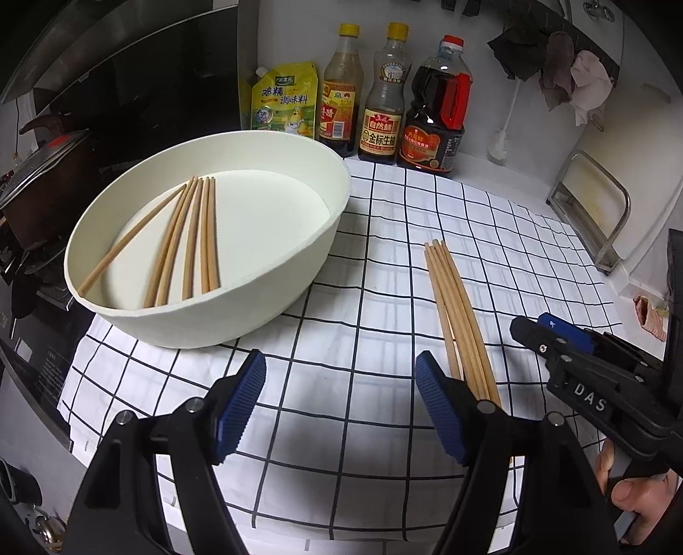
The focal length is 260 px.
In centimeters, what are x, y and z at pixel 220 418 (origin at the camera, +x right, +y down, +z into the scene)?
(-3.9, 4.2, 7.0)

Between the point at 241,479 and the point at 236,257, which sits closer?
the point at 241,479

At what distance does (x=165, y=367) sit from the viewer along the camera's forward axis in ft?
0.56

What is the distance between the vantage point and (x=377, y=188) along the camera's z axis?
34.9cm

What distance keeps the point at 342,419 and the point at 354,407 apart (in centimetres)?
1.3

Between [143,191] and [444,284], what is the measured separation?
0.39 m

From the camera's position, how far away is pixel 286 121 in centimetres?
40.4

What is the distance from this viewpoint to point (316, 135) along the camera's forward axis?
1.436ft

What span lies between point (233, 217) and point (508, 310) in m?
0.32

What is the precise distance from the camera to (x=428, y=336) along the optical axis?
214 millimetres

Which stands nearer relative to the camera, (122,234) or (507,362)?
(507,362)

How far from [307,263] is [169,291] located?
12.5 centimetres

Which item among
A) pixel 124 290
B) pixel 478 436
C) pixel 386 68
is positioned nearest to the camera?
pixel 478 436

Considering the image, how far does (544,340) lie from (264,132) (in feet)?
1.19

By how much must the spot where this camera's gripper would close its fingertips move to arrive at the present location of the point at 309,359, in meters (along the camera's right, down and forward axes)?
(-0.023, 0.020, 0.062)

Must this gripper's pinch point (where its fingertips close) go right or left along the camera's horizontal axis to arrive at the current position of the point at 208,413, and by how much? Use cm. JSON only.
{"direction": "left", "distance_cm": 4.4}

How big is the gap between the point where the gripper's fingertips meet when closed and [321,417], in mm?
66

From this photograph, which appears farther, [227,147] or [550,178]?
[550,178]

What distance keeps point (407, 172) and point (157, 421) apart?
402 mm

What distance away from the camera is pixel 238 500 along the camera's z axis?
0.11 m

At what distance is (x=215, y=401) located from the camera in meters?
0.08

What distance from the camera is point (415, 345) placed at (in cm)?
20.7

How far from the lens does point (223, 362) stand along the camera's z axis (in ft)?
0.60

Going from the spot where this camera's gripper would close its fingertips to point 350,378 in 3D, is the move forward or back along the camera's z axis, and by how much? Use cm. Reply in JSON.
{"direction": "forward", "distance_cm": 5.5}

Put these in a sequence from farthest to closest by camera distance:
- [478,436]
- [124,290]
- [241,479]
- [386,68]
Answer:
[386,68] → [124,290] → [241,479] → [478,436]

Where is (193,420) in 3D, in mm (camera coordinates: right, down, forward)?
(-47, 42, 66)

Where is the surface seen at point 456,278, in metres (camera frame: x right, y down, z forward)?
(0.120, -0.009, 0.252)
